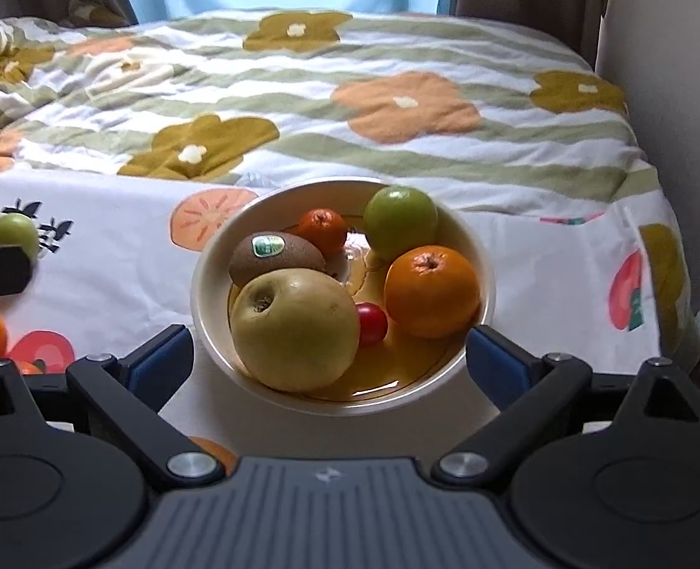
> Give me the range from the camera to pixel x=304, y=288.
23.9 cm
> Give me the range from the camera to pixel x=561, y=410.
7.6 cm
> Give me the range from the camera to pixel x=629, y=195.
61.9 cm
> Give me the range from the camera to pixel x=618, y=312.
29.3 cm
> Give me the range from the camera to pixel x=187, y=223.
37.7 cm
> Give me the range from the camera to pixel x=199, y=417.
26.8 cm
